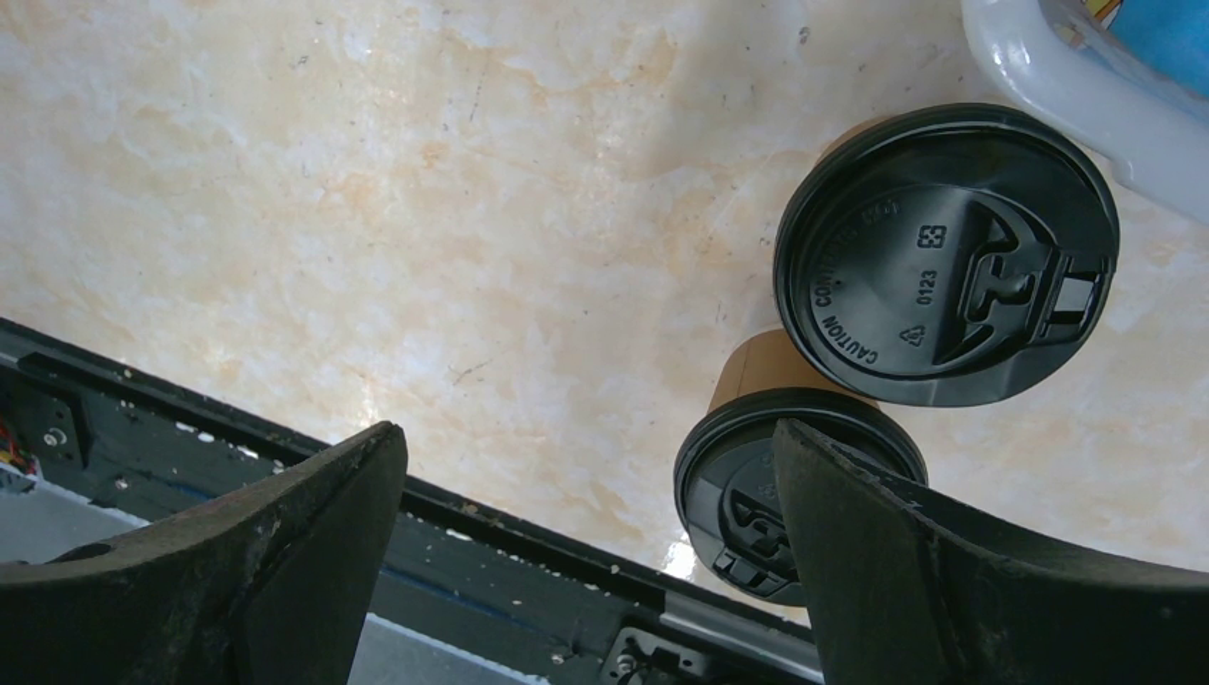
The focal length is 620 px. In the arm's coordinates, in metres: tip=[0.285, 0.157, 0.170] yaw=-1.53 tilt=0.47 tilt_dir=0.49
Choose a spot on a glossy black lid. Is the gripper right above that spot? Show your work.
Glossy black lid: at (950, 234)
Where the gripper would land: (666, 248)
Error right in the image: about 0.086 m
Error up in the image: about 0.041 m
Image right, in the arm's axes = (cos(yaw), sin(yaw)) = (cos(-1.53), sin(-1.53)) = (0.041, -0.999)
Image up, in the arm's axes = (-sin(yaw), cos(yaw)) = (0.999, 0.041)
Move = error right * image right + error up * image up = 0.086 * (0.041, -0.999) + 0.041 * (0.999, 0.041) = (0.044, -0.084) m
New position = tip + move = (0.285, 0.157) + (0.044, -0.084) = (0.329, 0.073) m
Distance to move = sqrt(0.044^2 + (-0.084)^2) = 0.095 m
Lined up (within 0.02 m)? 0.095 >= 0.02, so no
